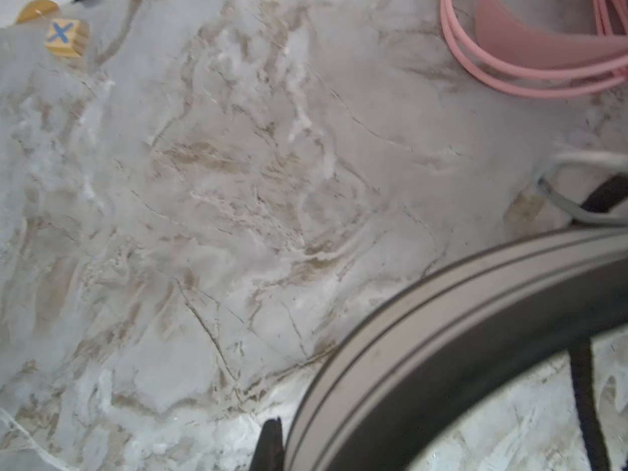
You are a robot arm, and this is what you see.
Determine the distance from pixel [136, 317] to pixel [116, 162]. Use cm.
13.5 cm

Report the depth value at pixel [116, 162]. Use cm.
30.5 cm

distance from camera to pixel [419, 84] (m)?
0.300 m

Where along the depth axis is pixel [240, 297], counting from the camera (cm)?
26.8 cm

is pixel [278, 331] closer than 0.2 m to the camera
No

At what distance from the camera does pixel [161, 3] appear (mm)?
343 mm

